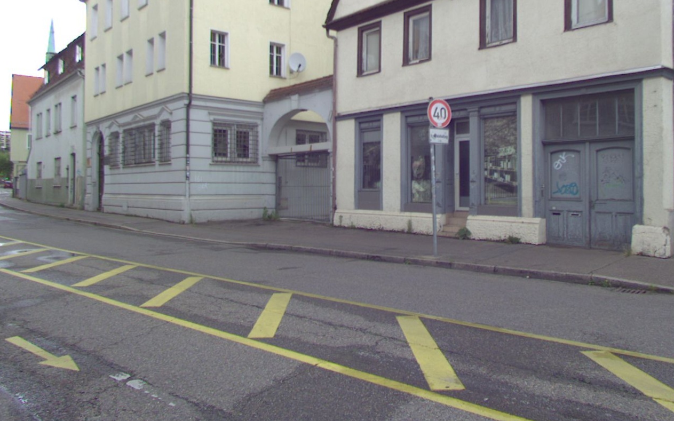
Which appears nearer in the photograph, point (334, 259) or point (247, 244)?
point (334, 259)

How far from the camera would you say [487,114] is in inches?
525

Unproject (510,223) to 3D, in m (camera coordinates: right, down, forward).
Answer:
(4.18, 0.31, 12.68)

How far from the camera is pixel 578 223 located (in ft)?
38.5

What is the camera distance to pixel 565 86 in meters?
11.5

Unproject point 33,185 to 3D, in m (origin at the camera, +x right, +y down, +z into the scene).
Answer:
(-21.38, -1.77, 38.59)

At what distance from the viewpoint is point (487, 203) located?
44.2ft

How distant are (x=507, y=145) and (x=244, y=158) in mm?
11027

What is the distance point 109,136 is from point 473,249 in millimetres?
19431

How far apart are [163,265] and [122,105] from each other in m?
15.9

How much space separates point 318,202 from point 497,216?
1100cm

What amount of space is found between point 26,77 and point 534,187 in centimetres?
6287

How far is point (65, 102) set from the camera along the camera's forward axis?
31.3m

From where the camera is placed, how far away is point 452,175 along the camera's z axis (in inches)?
576

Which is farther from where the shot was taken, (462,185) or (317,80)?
(317,80)

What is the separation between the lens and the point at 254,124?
824 inches

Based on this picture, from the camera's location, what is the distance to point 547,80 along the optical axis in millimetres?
11873

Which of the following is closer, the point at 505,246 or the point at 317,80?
the point at 505,246

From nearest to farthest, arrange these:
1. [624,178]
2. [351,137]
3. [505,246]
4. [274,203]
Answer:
1. [624,178]
2. [505,246]
3. [351,137]
4. [274,203]

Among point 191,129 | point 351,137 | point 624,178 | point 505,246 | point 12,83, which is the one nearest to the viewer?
point 624,178

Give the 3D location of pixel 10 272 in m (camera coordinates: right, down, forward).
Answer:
(-5.42, 1.00, 9.22)

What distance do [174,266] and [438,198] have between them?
738 centimetres

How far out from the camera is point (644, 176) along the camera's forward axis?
412 inches
